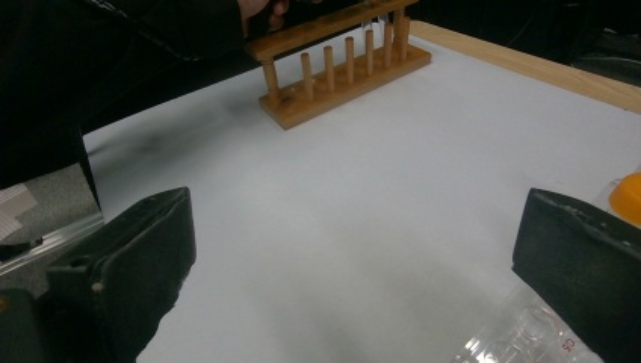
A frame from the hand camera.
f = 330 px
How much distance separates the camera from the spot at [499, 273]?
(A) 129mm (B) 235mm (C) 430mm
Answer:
(B)
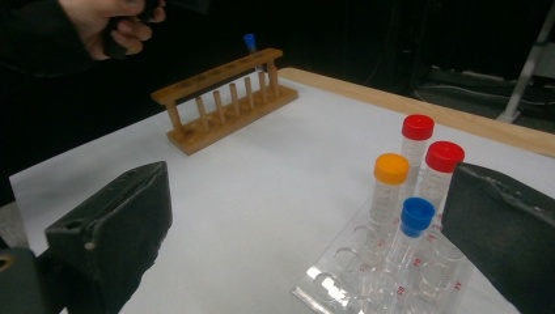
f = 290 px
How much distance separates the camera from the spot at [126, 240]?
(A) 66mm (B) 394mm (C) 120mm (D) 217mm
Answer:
(A)
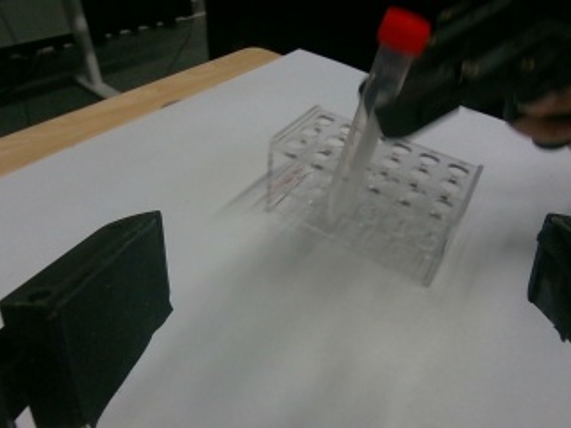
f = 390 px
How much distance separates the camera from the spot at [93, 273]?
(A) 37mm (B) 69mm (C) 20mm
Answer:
(B)
